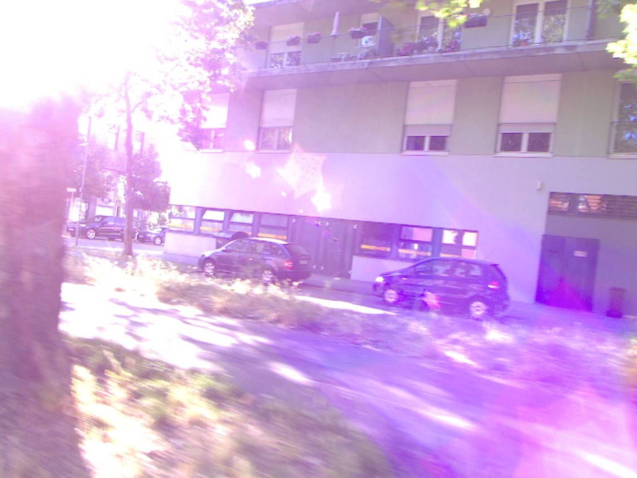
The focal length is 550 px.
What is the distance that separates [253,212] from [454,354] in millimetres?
20127

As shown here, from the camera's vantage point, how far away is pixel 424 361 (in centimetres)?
652

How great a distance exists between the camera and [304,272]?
59.1 ft

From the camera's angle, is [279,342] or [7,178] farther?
[279,342]

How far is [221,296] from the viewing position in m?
10.4

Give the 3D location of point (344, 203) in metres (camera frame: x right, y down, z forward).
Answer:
(1.13, -1.44, 23.33)

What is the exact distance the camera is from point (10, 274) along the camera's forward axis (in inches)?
151

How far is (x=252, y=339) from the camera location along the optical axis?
6777 millimetres

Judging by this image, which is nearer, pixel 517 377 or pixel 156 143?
pixel 517 377

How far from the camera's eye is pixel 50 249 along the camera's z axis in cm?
401

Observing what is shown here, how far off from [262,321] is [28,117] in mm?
4930

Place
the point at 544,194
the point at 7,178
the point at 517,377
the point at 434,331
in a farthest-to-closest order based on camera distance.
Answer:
1. the point at 544,194
2. the point at 434,331
3. the point at 517,377
4. the point at 7,178

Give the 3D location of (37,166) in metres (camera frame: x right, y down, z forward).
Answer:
(-1.88, -0.47, 3.85)

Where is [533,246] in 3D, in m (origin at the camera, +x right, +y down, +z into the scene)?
(7.50, 0.24, 18.86)

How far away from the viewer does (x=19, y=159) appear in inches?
152

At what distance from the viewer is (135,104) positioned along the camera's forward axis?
2520cm

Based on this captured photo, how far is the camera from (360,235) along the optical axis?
22.9 metres

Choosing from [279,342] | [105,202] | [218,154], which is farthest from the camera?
[105,202]

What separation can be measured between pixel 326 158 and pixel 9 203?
20.6 m

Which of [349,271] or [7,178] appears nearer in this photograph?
[7,178]

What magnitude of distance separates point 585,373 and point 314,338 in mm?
3314

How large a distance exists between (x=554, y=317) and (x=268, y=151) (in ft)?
49.4

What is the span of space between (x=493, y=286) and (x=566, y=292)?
18.9 ft
